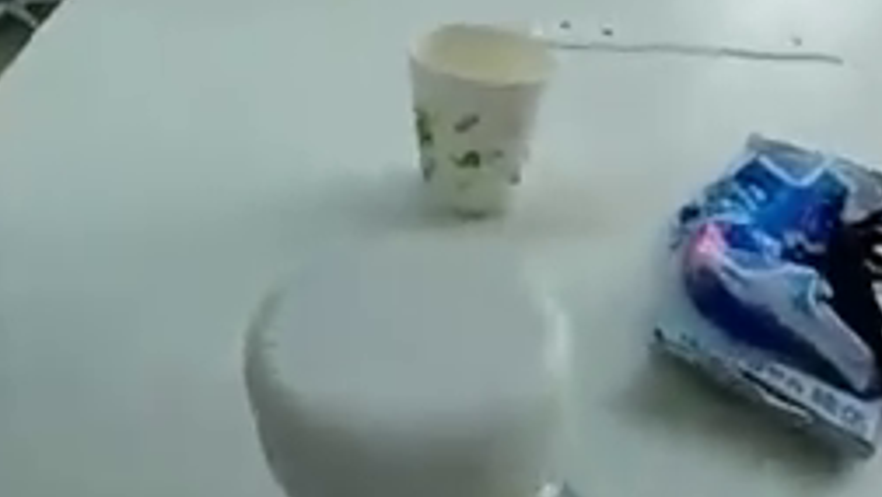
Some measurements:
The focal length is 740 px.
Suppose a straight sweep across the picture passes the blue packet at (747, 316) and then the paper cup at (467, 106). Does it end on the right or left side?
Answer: left
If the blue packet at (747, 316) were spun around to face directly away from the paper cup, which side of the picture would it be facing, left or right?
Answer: right
